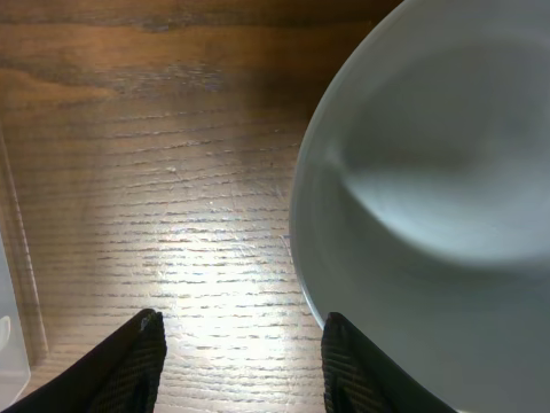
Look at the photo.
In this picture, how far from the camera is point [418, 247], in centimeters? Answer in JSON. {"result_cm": 14.3}
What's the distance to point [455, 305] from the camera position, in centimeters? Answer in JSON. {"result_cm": 14.6}
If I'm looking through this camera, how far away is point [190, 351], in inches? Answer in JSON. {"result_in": 6.4}
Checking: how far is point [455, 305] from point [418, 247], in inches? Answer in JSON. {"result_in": 1.0}
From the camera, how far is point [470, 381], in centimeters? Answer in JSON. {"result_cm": 12.6}
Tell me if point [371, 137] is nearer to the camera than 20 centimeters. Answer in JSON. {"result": true}
